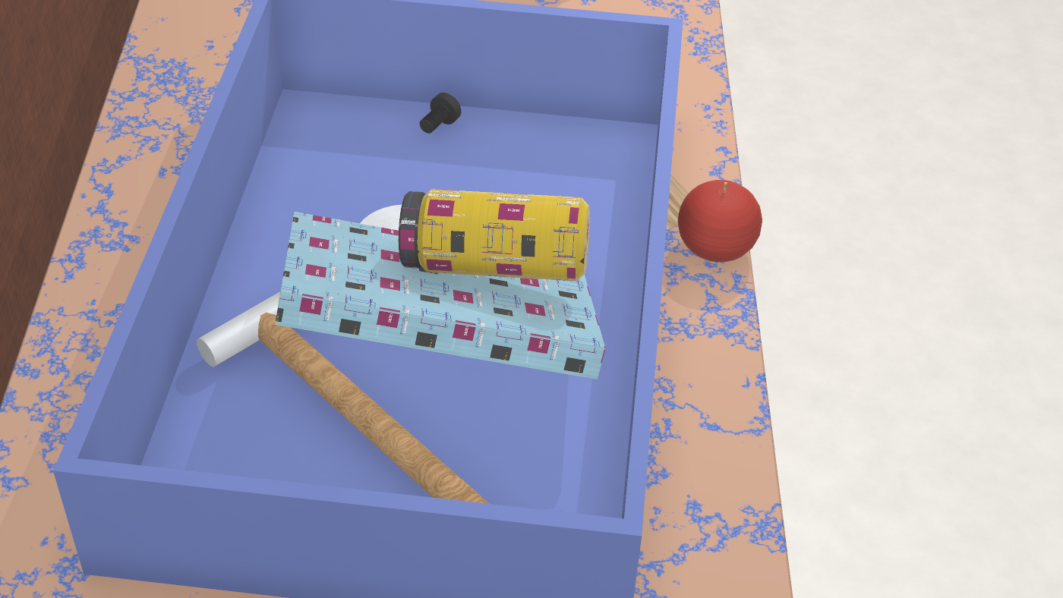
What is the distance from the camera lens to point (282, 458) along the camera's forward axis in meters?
1.219

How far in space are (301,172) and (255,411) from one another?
297mm

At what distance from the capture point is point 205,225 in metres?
1.323

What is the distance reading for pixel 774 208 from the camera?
2.571m

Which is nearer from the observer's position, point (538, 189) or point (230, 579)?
point (230, 579)

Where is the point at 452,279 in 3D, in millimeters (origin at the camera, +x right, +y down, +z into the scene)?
(-64, -16, 1252)

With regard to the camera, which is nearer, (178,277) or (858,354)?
(178,277)

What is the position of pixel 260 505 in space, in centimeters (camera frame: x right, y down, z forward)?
(-18.4, 14.0, 105.6)

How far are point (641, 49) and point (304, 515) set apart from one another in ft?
2.028

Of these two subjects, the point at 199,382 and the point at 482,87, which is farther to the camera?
the point at 482,87

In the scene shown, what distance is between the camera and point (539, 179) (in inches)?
57.73

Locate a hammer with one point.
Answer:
(335, 395)

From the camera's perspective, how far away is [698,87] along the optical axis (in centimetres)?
158.0

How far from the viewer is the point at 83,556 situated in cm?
112.5

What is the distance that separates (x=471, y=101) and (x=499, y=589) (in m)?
0.597

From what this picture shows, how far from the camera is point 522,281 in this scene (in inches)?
50.46

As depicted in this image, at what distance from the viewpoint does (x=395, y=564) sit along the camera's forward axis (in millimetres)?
1087

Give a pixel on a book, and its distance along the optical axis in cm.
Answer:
(432, 306), 119.3 cm

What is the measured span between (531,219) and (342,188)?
302 mm
